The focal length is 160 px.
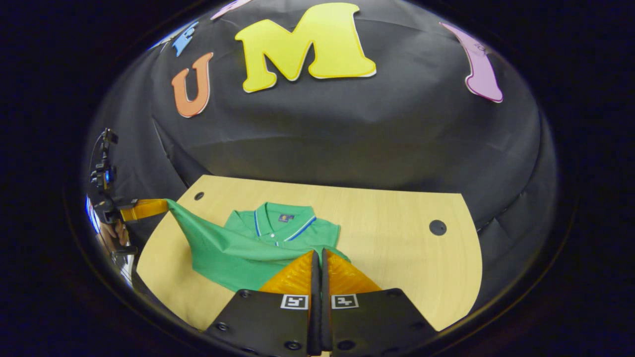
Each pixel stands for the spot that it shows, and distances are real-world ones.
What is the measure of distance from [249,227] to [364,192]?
1.159 ft

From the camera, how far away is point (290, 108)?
356mm

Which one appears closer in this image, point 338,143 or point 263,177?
point 338,143

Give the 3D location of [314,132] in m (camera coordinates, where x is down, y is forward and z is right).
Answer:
(-0.144, 0.388, -0.009)

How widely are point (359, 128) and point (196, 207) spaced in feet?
2.150

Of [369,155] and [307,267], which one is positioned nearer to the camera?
[307,267]

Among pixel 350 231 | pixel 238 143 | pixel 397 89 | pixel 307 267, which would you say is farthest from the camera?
pixel 238 143

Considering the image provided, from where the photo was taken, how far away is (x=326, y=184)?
20.15 inches

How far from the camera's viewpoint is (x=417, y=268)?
24.1 centimetres

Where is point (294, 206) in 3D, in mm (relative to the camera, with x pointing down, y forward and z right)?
(76, 443, -66)

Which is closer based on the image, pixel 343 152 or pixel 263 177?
pixel 343 152

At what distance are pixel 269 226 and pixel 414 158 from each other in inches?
17.02

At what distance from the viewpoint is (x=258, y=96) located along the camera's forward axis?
0.351 meters

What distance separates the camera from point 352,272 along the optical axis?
0.316ft

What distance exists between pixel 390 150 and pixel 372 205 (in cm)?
17.6

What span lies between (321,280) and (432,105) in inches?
15.57

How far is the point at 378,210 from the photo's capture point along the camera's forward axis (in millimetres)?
402

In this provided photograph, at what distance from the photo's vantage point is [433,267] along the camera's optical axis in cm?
22.7

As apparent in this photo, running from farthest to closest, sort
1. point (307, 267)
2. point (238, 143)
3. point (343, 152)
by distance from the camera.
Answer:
point (238, 143) → point (343, 152) → point (307, 267)

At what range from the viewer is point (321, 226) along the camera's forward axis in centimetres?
37.8

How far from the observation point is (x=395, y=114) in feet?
0.957

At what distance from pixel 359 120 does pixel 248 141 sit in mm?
348

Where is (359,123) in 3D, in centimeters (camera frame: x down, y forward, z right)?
(-15.5, 33.5, 9.7)
